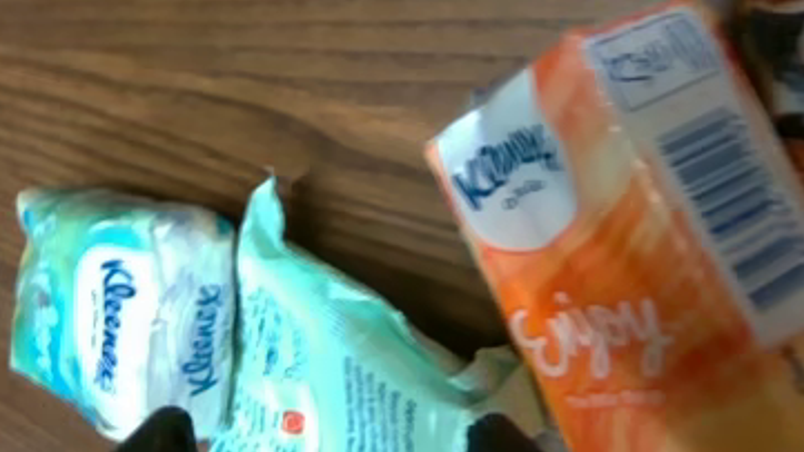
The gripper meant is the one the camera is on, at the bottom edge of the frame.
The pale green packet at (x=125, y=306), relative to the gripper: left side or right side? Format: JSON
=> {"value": "left"}
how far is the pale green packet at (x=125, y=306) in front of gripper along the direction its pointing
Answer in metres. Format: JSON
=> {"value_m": 0.067}
